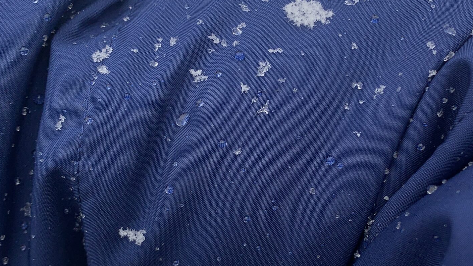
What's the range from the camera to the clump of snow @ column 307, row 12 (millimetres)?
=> Close to 220 millimetres.
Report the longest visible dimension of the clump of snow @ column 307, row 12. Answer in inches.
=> That's around 0.6 inches.
